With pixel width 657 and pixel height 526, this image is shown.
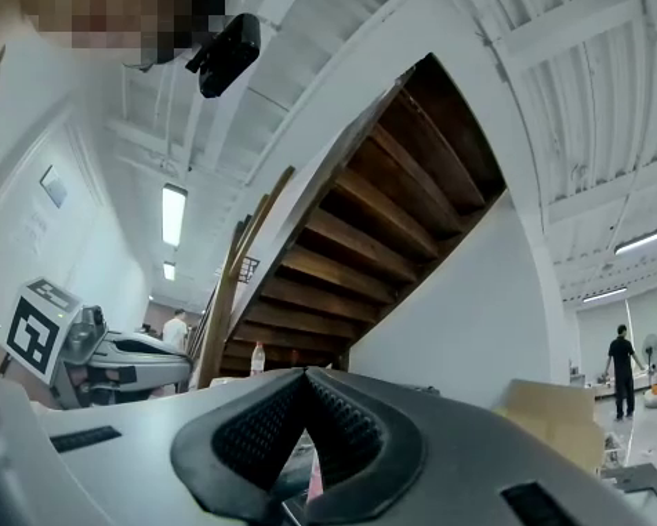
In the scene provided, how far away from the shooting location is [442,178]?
4.056ft

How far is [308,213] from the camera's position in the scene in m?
1.020

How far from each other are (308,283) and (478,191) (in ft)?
4.575

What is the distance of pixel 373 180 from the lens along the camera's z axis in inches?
44.48

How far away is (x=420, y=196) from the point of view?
121.0 centimetres

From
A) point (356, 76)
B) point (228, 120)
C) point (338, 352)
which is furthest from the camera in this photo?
point (338, 352)

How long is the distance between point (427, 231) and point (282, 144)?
3.923 feet

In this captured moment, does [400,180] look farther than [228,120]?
Yes

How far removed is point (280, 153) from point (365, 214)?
615 millimetres

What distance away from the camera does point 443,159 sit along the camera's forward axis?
109.5cm

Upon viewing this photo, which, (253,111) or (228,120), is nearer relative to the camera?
(228,120)

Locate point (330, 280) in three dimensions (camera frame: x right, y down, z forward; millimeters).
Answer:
(14, 119, 1373)

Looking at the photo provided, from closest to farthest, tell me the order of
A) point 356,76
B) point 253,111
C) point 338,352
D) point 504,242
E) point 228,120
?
point 356,76
point 228,120
point 253,111
point 504,242
point 338,352

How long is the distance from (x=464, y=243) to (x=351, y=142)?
4.062 ft

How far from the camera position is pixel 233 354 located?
5.232 feet

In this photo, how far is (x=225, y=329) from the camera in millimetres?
1486

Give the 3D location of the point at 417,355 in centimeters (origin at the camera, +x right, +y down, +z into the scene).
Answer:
(72.7, 74.5, 155.1)

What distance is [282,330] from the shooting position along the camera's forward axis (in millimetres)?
1740

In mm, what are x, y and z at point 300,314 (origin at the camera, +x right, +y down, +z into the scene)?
(-228, 417, 1653)

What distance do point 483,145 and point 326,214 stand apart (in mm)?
1140

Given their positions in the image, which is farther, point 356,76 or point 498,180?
point 498,180

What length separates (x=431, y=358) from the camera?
146.2 centimetres

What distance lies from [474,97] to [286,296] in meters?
1.543
